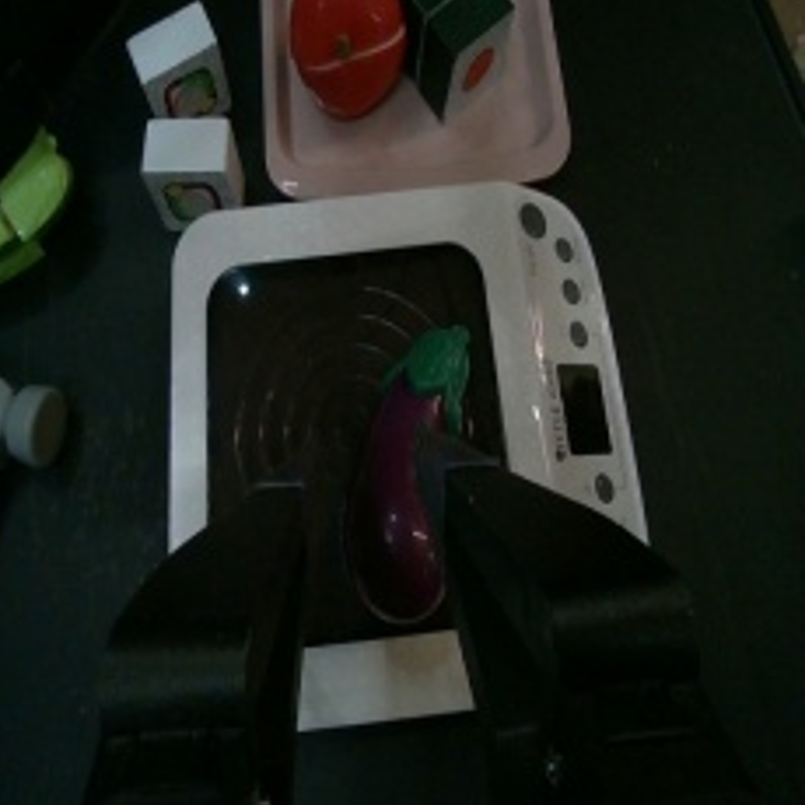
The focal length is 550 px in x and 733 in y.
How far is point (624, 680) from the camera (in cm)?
7.1
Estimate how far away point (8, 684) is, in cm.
22.4
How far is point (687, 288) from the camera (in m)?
0.27
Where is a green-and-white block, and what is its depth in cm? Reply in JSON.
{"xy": [446, 8], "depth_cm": 26.3}
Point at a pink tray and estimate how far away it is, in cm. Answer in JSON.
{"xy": [281, 96], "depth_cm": 29.3}
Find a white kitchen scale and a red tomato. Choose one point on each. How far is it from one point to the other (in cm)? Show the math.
White kitchen scale: pixel (533, 446), depth ≈ 21.3 cm
Red tomato: pixel (348, 26), depth ≈ 26.1 cm
Gap in the image plane ≈ 16.3 cm
Depth gap = 26.1 − 21.3 = 4.8 cm
Distance = √(gap in the image plane² + depth gap²) = √(16.3² + 4.8²) = 17.0 cm
